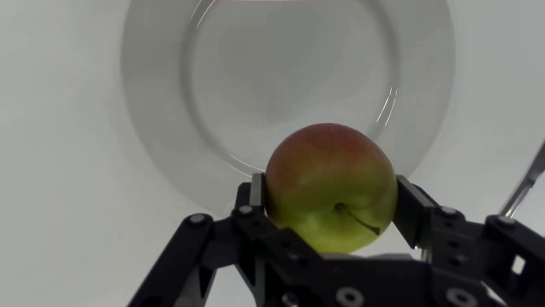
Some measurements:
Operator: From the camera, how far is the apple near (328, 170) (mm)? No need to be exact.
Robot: 135 mm, roughly.
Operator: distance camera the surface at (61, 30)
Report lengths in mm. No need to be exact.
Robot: 226 mm or so.
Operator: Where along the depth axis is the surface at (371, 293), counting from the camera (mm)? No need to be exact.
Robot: Close to 75 mm.
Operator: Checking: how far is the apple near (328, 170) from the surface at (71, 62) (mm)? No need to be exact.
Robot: Just about 221 mm.
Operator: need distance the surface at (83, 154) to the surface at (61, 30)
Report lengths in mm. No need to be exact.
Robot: About 98 mm apart.
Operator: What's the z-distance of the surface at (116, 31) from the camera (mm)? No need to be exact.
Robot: I'd say 230 mm.
